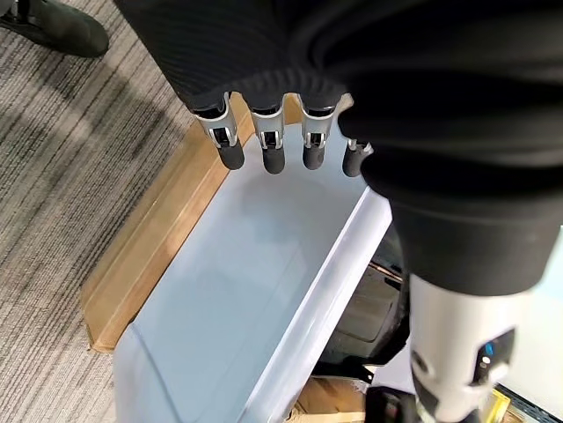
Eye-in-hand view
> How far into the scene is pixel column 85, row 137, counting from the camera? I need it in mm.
465
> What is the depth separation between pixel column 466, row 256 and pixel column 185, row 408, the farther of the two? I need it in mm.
169
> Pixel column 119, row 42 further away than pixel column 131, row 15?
yep
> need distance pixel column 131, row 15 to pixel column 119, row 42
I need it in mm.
535
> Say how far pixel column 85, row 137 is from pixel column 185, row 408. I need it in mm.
459
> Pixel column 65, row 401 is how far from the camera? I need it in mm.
544
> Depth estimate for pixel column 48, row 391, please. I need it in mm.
526
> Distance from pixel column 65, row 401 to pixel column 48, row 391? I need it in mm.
39
